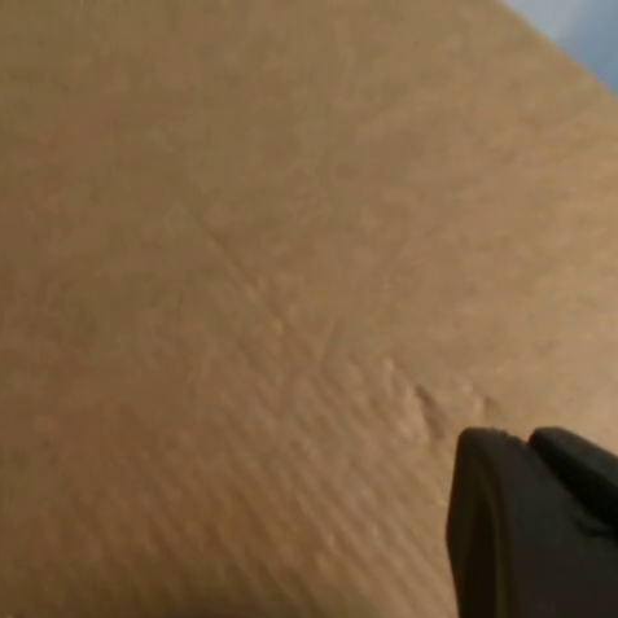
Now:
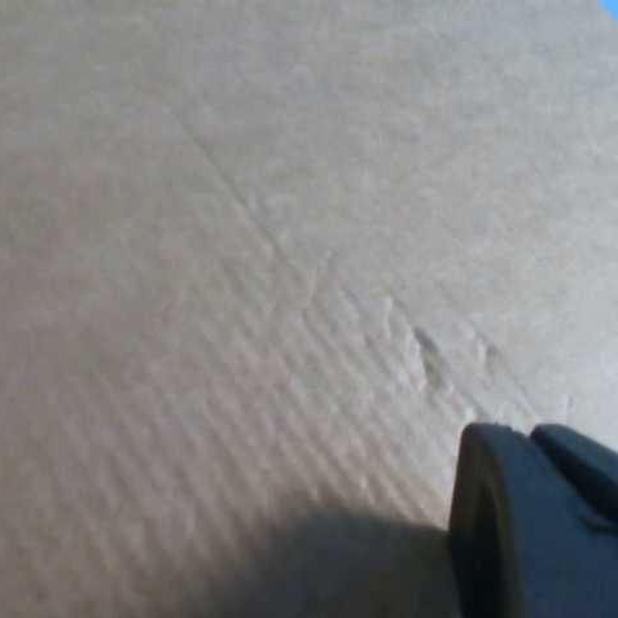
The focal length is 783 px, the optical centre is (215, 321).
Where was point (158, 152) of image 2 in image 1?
[178, 248]
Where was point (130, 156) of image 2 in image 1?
[154, 254]
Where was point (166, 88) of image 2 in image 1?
[183, 191]
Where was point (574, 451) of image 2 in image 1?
on the gripper
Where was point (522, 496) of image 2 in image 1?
on the gripper
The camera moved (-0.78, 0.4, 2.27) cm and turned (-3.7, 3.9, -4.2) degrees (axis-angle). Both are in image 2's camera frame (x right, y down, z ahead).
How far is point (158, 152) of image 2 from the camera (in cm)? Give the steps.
Same point in image 1: (178, 248)
Lens distortion: small
With the camera's turn undone = (178, 248) rotated by (3.7, -3.9, 4.2) degrees = (131, 192)
Parallax in y = 192 − 152 = 40 px
Pixels from centre = 192 − 321 = -129 px
Depth = (focal length × move down − pixels from centre × move ahead) ÷ parallax = (783 × 0.4 − (-129) × 2.27) ÷ 40 = (313.2 − (-292.83)) ÷ 40 = 606.03 ÷ 40 = 15.2 cm
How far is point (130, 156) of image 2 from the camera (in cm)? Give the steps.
Same point in image 1: (154, 254)
Lens distortion: small
With the camera's turn undone = (154, 254) rotated by (3.7, -3.9, 4.2) degrees = (106, 196)
Parallax in y = 196 − 156 = 40 px
Pixels from centre = 196 − 321 = -125 px
Depth = (focal length × move down − pixels from centre × move ahead) ÷ parallax = (783 × 0.4 − (-125) × 2.27) ÷ 40 = (313.2 − (-283.75)) ÷ 40 = 596.95 ÷ 40 = 14.9 cm
